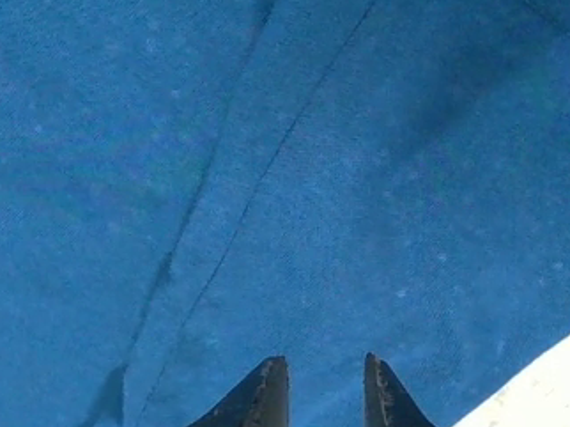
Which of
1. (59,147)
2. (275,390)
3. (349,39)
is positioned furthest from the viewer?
(59,147)

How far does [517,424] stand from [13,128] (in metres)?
0.181

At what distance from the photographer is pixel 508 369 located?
0.212 meters

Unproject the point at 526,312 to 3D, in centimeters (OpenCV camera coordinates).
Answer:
(7.2, 3.0, 20.2)

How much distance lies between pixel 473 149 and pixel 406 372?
0.077 meters

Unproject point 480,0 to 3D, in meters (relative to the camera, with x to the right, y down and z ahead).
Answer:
(0.045, -0.049, 0.162)

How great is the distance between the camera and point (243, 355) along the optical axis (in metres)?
0.215

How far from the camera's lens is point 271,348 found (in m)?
0.214

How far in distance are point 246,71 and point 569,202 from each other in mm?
92

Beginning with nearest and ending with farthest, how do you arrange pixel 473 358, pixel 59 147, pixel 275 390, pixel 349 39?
pixel 275 390 < pixel 349 39 < pixel 59 147 < pixel 473 358

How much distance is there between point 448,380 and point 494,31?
0.354ft

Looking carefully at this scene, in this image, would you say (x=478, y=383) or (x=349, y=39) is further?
(x=478, y=383)

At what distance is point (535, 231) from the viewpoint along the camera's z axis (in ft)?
0.620

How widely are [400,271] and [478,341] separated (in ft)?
0.117

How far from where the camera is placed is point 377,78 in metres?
0.173

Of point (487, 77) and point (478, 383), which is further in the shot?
point (478, 383)

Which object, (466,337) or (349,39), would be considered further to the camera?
(466,337)

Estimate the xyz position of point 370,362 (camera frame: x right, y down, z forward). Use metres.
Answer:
(0.019, 0.034, 0.154)

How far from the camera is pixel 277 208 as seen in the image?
191 millimetres

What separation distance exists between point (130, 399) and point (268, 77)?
0.378 ft

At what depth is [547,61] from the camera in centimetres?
16.7

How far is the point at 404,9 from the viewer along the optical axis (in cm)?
16.4

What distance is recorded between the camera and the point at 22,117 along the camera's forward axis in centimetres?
18.7
